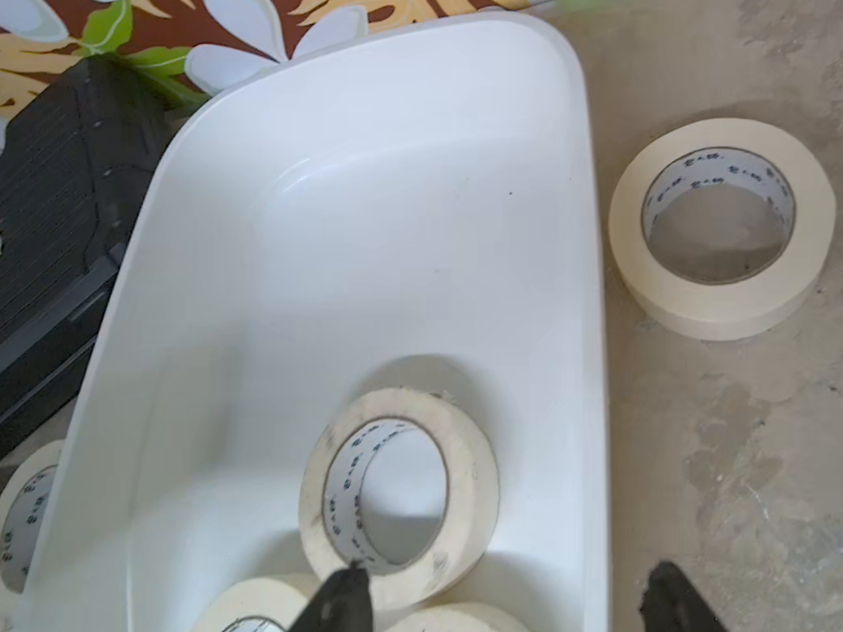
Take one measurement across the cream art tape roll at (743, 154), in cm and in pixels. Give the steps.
Real span ≈ 11.7 cm
Edge pixels: (623, 278), (826, 177)
Span in pixels = √((826 - 623)² + (278 - 177)²) = 227 px
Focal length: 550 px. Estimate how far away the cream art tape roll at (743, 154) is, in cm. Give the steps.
Distance from the camera = focal length × real span / span in pixels = 550 × 11.7 / 227 = 28.3 cm
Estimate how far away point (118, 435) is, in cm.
35.6
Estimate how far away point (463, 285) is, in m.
0.383
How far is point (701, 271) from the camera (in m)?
0.332
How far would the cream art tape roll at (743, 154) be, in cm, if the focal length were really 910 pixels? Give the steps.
Distance from the camera = focal length × real span / span in pixels = 910 × 11.7 / 227 = 46.9 cm
